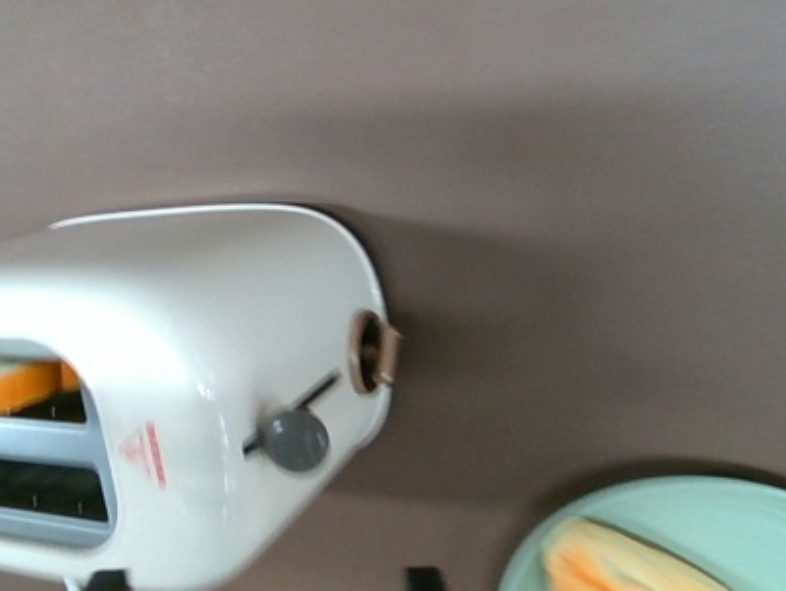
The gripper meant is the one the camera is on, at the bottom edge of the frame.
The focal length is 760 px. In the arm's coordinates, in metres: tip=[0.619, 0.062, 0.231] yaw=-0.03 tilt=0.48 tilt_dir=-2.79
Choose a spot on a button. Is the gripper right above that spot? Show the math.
Button: at (296, 441)
Spot straight below the gripper: (514, 297)
Offset right in the picture ≈ -0.045 m
Offset up in the picture ≈ -0.020 m
Picture right, in the arm's axes = (cos(yaw), sin(yaw)) = (cos(-0.03), sin(-0.03)) = (1.000, -0.030)
Picture up, in the arm's axes = (-sin(yaw), cos(yaw)) = (0.030, 1.000)
Move = offset right * picture right + offset up * picture up = -0.045 * (1.000, -0.030) + (-0.020) * (0.030, 1.000) = (-0.046, -0.019) m
New position = tip + move = (0.619, 0.062) + (-0.046, -0.019) = (0.573, 0.043) m
Distance to move = sqrt((-0.046)^2 + (-0.019)^2) = 0.050 m
Lined up (within 0.02 m)? 0.050 >= 0.02, so no
